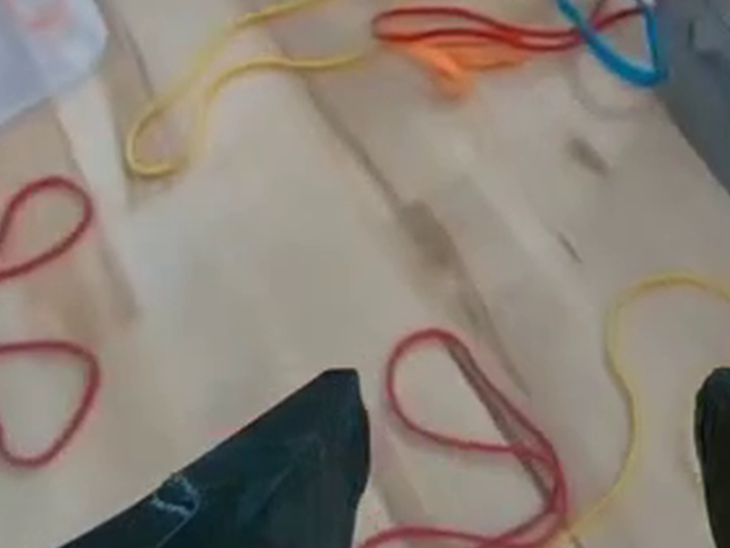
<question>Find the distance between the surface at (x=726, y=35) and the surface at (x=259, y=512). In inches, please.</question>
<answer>8.5</answer>
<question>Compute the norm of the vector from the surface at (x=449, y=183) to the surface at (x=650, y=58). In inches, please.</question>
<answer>3.8</answer>
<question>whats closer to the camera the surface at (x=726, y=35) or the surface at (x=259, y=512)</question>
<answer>surface at (x=259, y=512)</answer>
